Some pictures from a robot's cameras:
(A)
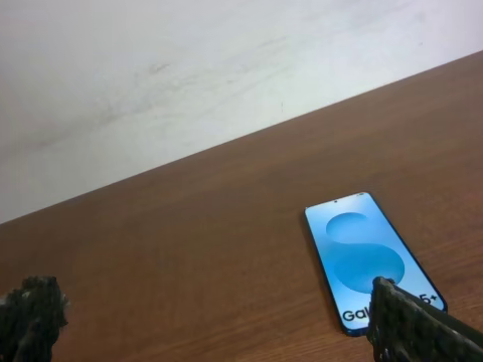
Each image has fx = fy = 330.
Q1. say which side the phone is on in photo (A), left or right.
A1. right

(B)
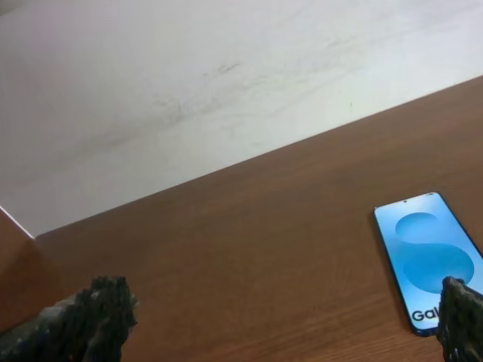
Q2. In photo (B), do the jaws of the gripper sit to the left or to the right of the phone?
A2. left

